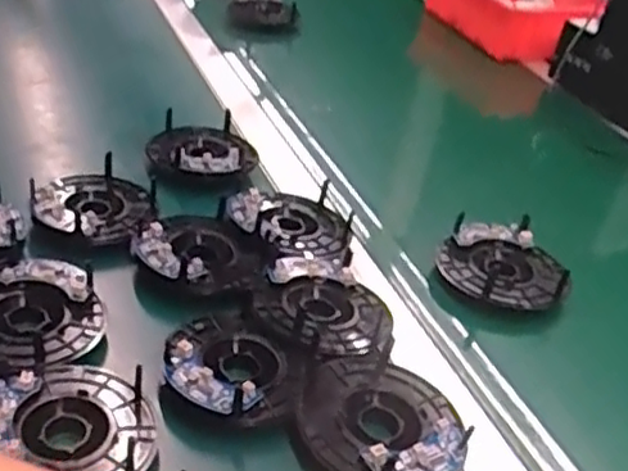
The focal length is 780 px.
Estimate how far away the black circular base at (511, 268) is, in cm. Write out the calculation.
Edge pixels: (436, 271), (570, 271)
True size ≈ 10.6 cm
Apparent size = 570 − 436 = 134 px
Depth = focal length × true size ÷ apparent size = 780 × 10.6 ÷ 134 = 61.7 cm
